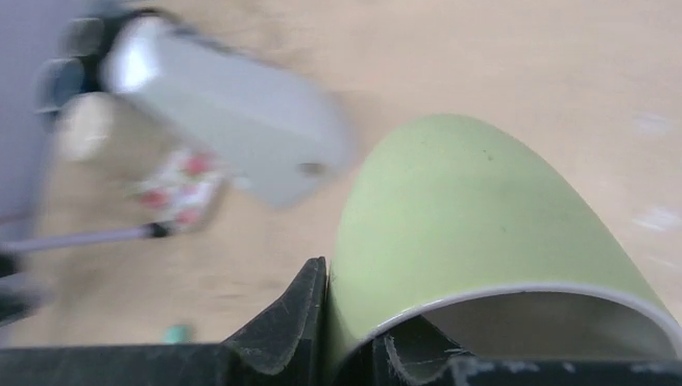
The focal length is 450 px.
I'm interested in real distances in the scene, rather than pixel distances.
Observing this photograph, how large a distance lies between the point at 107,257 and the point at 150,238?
81 mm

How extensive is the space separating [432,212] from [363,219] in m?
0.022

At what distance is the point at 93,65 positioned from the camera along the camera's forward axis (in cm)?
50.2

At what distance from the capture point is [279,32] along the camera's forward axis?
504mm

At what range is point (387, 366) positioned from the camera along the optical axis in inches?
2.75

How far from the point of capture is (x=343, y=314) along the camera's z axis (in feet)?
0.323

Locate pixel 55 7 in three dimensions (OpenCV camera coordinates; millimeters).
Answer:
(-461, -298, 747)

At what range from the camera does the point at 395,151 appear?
13.5 centimetres

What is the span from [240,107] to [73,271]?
1.413 feet

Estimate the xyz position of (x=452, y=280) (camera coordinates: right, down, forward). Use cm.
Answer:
(2.1, 1.6, 8.3)

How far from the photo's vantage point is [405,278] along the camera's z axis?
0.089 metres

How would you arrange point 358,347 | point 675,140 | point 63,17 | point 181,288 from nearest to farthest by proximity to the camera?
point 358,347 → point 675,140 → point 181,288 → point 63,17

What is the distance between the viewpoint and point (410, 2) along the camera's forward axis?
42.8 cm

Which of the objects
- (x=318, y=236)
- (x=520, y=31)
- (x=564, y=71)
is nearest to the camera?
(x=564, y=71)

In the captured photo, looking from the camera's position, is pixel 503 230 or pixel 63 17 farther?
pixel 63 17

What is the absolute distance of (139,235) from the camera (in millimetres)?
553

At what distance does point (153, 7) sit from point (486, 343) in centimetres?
64.2

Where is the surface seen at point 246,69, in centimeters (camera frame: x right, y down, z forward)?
(-6.9, -9.0, 33.8)

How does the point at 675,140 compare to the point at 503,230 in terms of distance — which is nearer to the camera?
the point at 503,230

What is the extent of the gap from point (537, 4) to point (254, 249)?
13.29 inches

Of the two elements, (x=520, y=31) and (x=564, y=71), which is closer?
(x=564, y=71)

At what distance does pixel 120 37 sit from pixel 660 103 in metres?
0.504

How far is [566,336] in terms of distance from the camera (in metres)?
0.131
